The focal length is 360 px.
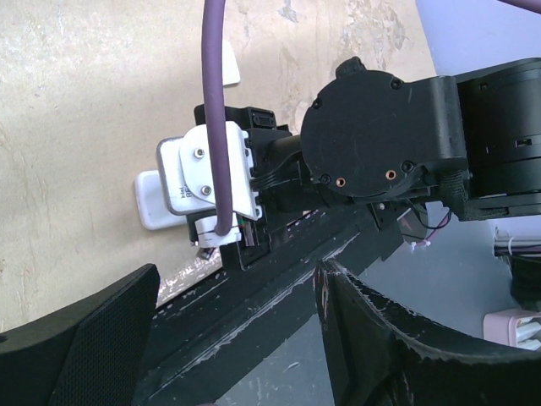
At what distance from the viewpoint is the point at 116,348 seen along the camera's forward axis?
0.10 metres

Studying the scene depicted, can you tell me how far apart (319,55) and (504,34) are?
398mm

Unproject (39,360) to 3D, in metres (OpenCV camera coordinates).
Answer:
(-0.041, 0.028, 0.062)

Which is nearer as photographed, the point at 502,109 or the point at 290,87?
the point at 502,109

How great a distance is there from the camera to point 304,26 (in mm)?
495

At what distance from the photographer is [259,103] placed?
43.4cm

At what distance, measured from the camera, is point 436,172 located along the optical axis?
0.639 ft

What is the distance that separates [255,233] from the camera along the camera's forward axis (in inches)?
9.59

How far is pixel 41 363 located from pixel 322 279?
95 mm

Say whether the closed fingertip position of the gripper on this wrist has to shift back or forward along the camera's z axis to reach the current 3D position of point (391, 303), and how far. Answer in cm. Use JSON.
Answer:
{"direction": "back", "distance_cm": 4.8}

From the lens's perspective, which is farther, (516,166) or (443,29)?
(443,29)

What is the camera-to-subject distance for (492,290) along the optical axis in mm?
769

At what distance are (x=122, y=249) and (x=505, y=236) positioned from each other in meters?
0.80

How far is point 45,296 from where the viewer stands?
28.1 cm

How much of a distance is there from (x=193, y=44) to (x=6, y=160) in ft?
0.70

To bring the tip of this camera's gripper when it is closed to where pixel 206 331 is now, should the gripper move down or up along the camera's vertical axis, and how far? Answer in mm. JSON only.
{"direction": "down", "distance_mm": 104}

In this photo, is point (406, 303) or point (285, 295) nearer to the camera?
point (285, 295)

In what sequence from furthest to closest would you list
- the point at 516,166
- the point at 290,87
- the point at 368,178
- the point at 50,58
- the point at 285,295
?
1. the point at 290,87
2. the point at 285,295
3. the point at 50,58
4. the point at 516,166
5. the point at 368,178

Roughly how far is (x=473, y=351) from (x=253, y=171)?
19.2 centimetres

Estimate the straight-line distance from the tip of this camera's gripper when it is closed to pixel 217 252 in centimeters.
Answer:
23.9

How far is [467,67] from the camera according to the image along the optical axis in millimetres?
727

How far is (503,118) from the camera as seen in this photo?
0.20 meters

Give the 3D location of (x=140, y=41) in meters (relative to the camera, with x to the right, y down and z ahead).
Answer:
(-0.126, -0.156, 0.349)

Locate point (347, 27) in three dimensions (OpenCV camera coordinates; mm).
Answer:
(115, -265, 552)

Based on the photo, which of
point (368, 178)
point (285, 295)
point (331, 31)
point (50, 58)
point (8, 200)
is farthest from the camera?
point (331, 31)

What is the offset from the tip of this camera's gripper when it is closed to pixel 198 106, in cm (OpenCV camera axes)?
(-3.7, -9.0, 9.5)

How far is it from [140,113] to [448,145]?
0.28m
